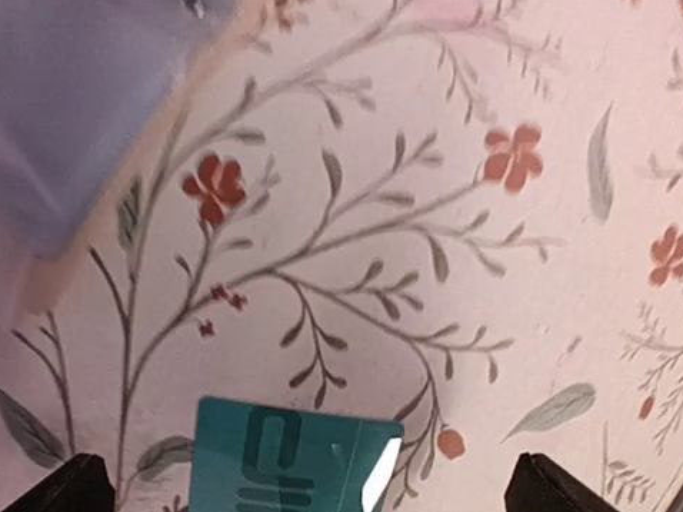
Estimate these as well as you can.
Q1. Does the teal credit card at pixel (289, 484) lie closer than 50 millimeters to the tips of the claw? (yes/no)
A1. Yes.

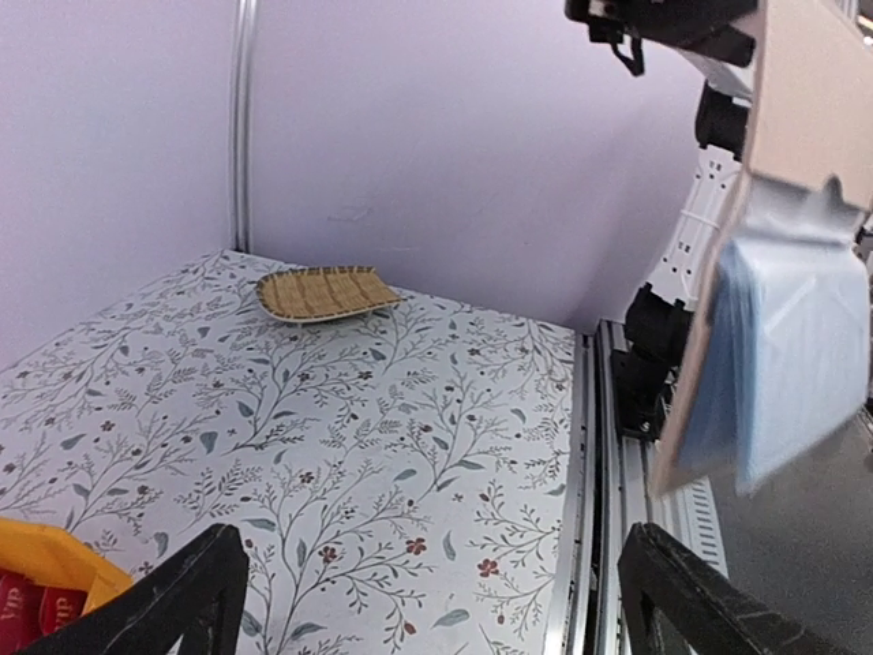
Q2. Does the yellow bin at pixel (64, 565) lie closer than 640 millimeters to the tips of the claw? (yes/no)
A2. Yes.

